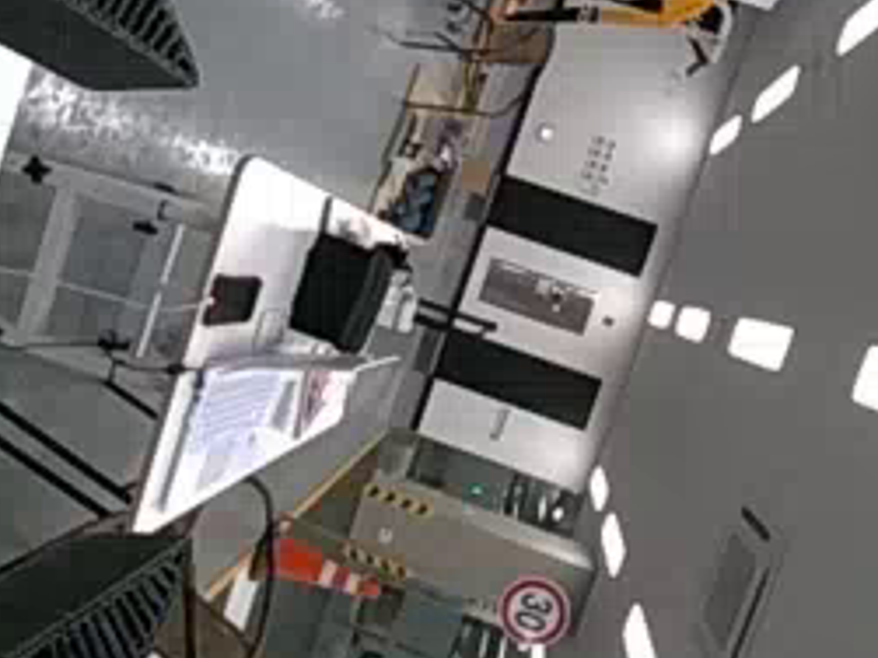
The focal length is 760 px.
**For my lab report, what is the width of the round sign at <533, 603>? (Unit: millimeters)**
451 mm

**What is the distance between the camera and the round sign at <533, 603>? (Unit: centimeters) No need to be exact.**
512 cm

